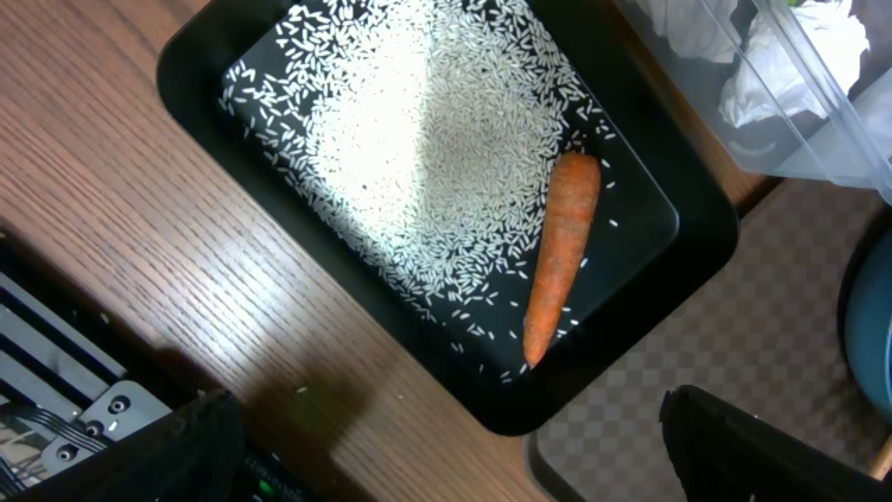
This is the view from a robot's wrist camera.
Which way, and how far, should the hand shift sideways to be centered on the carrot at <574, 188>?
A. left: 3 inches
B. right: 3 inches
B.
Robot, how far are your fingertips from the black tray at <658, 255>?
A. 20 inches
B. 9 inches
B.
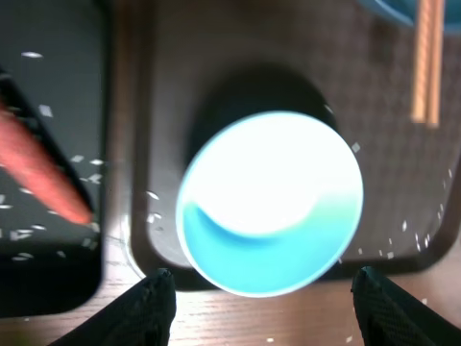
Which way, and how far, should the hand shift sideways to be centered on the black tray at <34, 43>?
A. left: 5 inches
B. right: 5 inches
A.
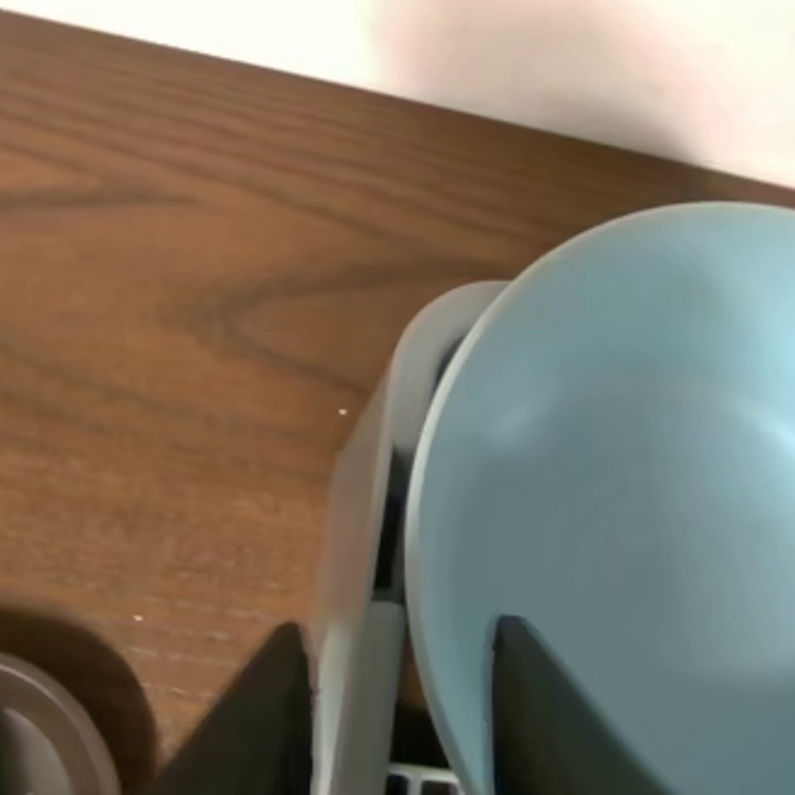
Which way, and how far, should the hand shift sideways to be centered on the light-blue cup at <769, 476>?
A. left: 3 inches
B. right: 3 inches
B.
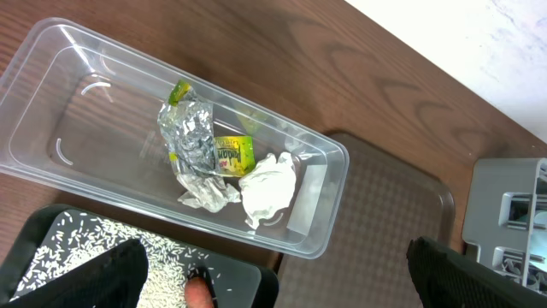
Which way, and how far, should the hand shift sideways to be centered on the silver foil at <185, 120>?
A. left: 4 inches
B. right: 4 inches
A.
